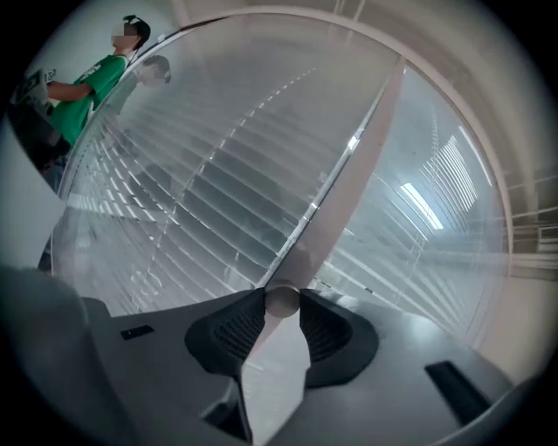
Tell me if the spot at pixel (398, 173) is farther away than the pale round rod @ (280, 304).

yes

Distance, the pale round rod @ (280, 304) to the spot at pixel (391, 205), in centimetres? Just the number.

17

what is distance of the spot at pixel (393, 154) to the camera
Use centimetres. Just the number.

13

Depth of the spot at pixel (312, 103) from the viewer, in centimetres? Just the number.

14

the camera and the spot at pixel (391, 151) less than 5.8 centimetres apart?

no

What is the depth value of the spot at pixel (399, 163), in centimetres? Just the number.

13

